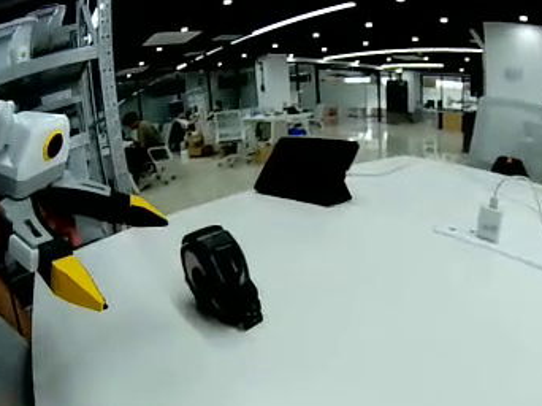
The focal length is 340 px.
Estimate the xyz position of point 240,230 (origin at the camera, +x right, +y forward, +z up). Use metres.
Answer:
(-0.052, 0.565, -0.046)

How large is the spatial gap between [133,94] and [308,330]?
251.55 inches

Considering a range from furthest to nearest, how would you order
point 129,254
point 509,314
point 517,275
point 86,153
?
point 86,153 → point 129,254 → point 517,275 → point 509,314

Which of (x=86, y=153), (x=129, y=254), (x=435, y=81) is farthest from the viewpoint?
(x=435, y=81)

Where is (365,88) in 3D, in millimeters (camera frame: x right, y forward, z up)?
(1523, 5271, 1982)

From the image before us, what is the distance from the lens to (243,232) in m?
0.558

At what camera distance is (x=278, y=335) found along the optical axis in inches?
11.62

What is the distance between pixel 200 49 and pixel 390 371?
6.316m

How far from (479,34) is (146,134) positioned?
560.8cm

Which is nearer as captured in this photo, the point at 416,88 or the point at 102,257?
the point at 102,257

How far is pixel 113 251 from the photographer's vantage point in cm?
54.6

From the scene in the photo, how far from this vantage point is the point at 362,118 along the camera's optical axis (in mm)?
5254

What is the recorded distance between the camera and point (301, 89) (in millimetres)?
5542

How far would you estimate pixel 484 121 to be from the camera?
41.99 inches

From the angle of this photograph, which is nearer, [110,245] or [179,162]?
[110,245]

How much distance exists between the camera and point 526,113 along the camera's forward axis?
0.920m

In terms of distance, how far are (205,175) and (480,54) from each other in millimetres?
5110

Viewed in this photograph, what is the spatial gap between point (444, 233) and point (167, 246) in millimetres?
451

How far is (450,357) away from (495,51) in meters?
6.057

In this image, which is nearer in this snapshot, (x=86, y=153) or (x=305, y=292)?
(x=305, y=292)

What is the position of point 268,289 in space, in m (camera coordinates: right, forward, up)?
(-0.003, 0.376, -0.099)

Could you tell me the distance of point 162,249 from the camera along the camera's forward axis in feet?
1.728

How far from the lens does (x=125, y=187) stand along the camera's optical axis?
1.093 metres
